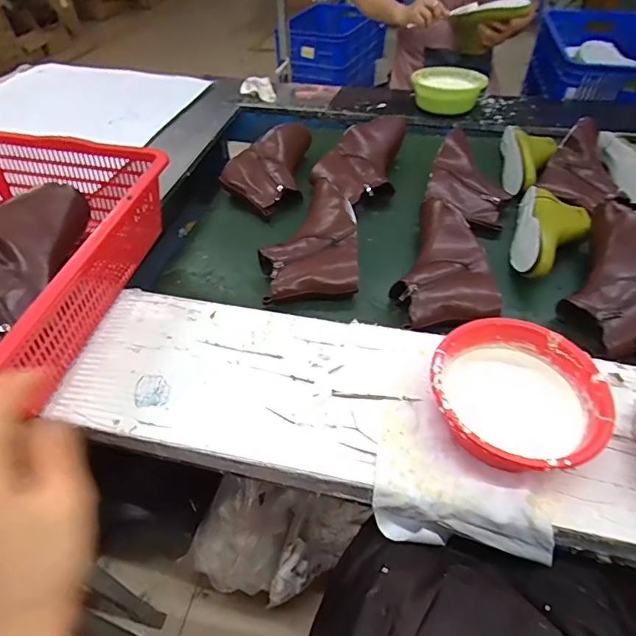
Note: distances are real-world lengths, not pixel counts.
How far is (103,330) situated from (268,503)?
16.87 inches

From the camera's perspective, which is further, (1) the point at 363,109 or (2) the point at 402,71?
(2) the point at 402,71

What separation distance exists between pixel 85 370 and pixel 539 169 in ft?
3.103

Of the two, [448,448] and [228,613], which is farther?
[228,613]

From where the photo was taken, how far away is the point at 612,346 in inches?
24.84

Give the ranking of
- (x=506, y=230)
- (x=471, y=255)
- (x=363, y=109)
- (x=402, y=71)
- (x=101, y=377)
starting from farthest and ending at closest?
1. (x=402, y=71)
2. (x=363, y=109)
3. (x=506, y=230)
4. (x=471, y=255)
5. (x=101, y=377)

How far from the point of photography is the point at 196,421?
1.830 ft

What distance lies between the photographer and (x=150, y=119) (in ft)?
3.689

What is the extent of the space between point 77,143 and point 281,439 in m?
0.612

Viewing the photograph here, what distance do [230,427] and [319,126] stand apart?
3.148 ft

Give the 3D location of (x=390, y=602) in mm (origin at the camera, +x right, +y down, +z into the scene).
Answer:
(77, 301, 466)

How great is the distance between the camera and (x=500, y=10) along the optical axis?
1.196 m

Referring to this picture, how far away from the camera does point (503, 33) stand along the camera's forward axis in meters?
1.288

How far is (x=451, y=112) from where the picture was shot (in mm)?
1199

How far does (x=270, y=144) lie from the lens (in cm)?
97.8

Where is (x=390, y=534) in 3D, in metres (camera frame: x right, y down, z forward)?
(0.087, 0.259, 0.526)

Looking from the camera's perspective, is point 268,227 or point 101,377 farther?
point 268,227

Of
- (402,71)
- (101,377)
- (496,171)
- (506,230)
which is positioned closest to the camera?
(101,377)

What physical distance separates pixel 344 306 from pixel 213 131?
67.0 centimetres

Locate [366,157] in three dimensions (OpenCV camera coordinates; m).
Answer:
(0.109, -0.357, 0.979)

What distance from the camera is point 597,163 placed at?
949 millimetres

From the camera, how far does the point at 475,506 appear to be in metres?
0.476

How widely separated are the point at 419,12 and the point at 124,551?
1633 mm
